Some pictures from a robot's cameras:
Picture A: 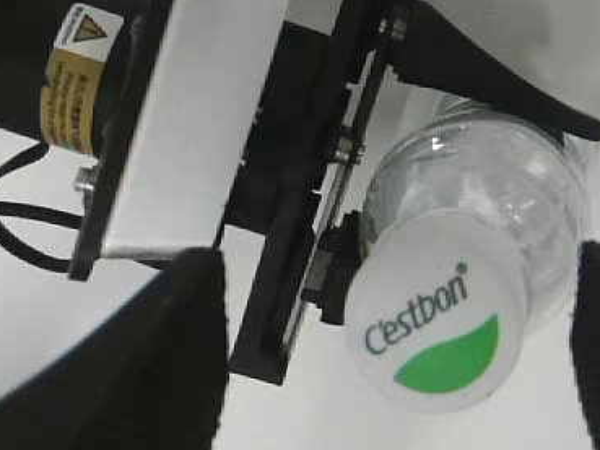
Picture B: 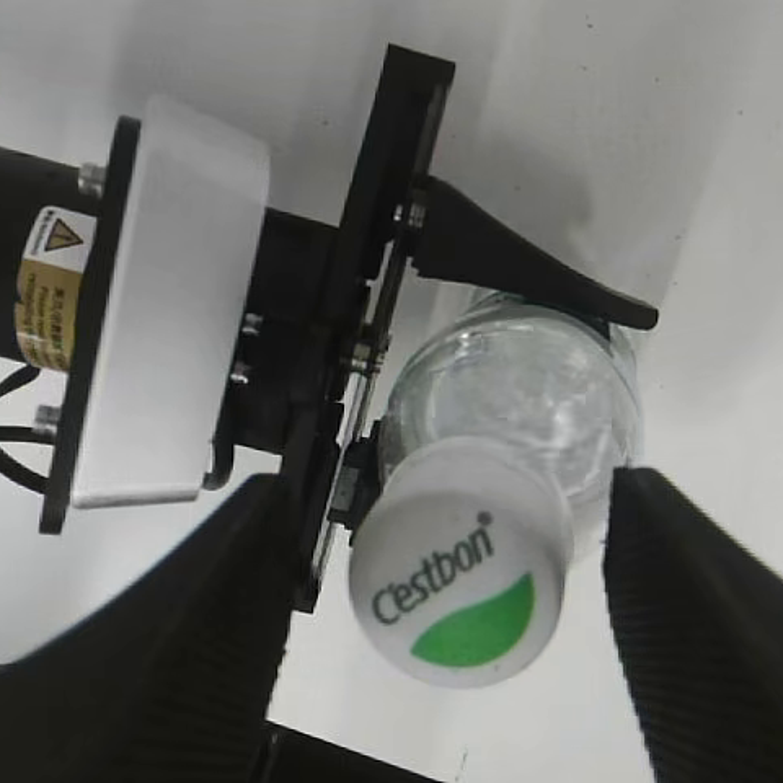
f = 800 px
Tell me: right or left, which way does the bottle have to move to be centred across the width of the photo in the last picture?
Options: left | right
left
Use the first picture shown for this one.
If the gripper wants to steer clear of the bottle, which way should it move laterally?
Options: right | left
left
